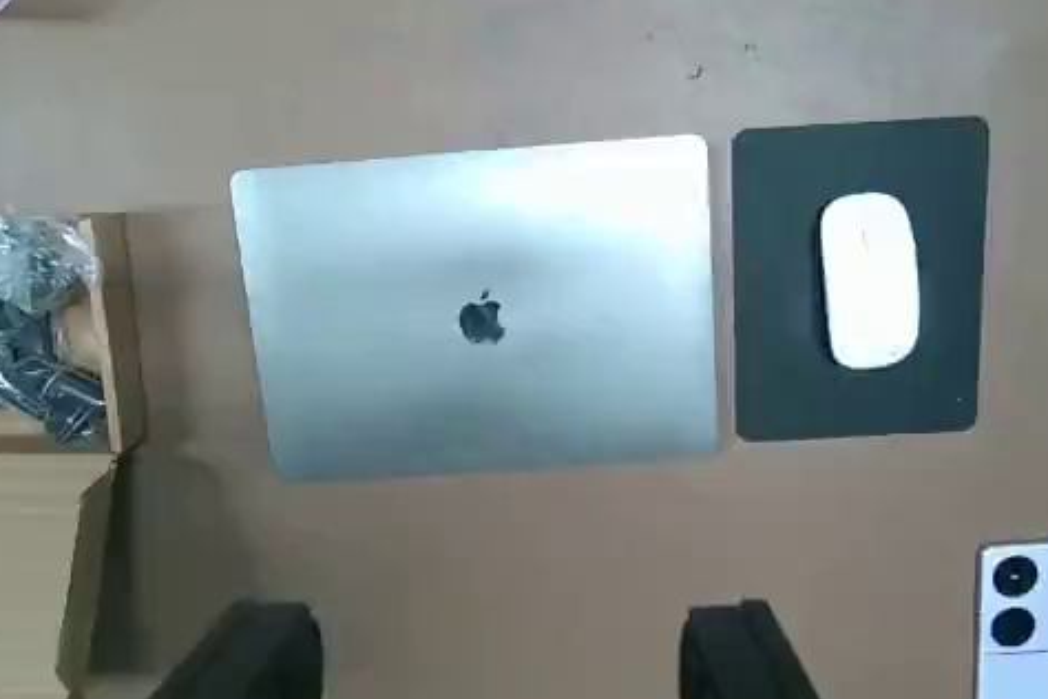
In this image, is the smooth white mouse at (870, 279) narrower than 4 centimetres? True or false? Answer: false
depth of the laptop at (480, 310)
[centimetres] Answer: approximately 56.6 centimetres
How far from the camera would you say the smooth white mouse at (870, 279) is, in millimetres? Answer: approximately 538 millimetres
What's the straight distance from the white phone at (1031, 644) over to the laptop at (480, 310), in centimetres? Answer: approximately 46.1 centimetres
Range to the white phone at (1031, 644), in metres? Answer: approximately 0.612 metres
